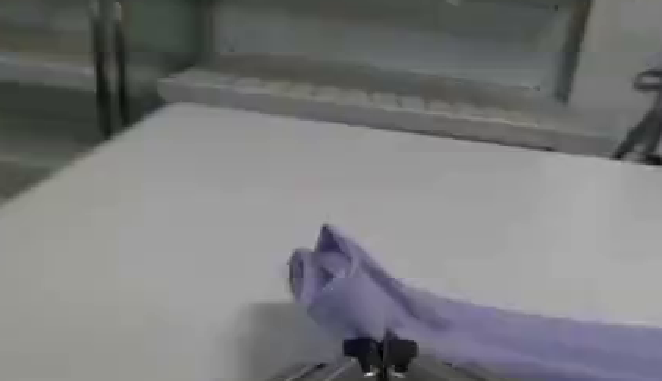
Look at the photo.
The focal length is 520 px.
measured depth of the spot at (63, 281) (cm):
28.5
the table located at (79, 272) depth value (cm):
29.5
the spot at (295, 88) depth (from camera) (cm):
109.1
sensor-to-spot at (549, 301) distance (cm):
31.8
the spot at (217, 315) distance from lens (cm):
27.2
the spot at (523, 229) distance to camera (cm):
41.3
the spot at (396, 93) z distance from camera (cm):
114.1
the spot at (367, 145) camera distance (cm):
57.9
